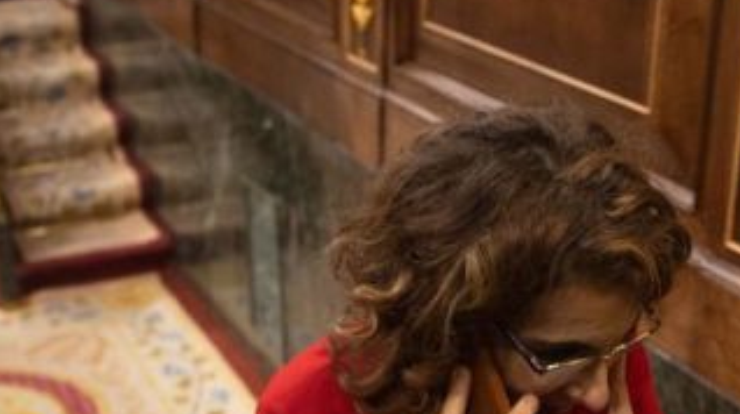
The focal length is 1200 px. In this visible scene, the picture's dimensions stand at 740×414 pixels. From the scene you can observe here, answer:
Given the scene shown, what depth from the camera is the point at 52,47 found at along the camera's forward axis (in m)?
5.81

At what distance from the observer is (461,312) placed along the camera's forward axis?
43.0 inches

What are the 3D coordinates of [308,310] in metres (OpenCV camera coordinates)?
(-0.20, 0.34, 3.91)

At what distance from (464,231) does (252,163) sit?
3.16m

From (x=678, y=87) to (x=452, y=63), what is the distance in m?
0.86

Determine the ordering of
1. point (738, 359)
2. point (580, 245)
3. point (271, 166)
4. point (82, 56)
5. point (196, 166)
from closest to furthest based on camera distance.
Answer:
point (580, 245), point (738, 359), point (271, 166), point (196, 166), point (82, 56)

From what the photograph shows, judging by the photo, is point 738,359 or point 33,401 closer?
point 738,359

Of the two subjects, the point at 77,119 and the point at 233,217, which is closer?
the point at 233,217

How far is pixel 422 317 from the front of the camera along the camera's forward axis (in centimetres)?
110

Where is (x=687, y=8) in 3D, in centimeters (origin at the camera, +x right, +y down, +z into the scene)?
(54, -34, 203)

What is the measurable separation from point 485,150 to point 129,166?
179 inches

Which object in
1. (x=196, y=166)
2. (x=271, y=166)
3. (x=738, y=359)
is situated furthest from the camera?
(x=196, y=166)

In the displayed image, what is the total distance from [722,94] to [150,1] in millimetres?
3479

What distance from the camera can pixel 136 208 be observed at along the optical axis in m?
5.46

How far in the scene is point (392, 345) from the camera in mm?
1129

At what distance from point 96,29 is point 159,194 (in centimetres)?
94

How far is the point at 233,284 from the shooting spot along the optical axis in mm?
4576

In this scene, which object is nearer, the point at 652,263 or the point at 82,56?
the point at 652,263

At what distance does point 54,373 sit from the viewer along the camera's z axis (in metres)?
4.34

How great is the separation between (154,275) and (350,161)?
2045 millimetres

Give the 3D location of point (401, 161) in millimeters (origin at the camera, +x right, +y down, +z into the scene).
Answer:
(31, -44, 1174)

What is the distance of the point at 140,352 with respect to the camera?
4514 mm

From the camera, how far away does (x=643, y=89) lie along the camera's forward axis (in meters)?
2.17
